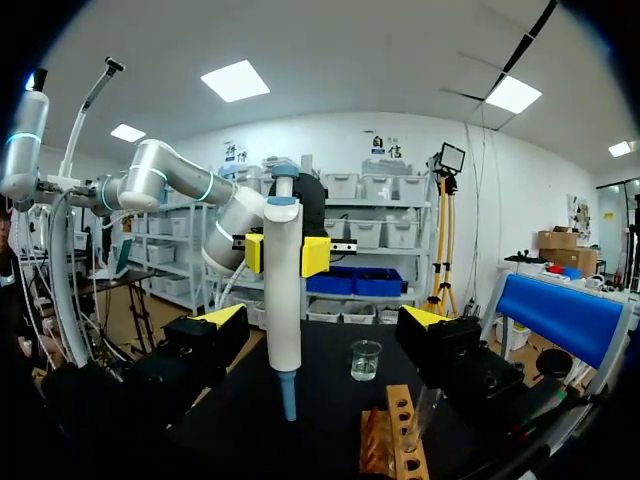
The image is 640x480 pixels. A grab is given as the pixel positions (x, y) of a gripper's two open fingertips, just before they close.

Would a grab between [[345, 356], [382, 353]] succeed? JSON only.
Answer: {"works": true}

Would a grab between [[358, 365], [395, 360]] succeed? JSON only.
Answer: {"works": false, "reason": "slips"}

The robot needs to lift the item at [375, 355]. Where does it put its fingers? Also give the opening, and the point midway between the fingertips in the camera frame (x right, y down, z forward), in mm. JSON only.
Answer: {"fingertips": [[346, 355], [384, 358]], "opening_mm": 86, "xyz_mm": [91, 275, 407]}

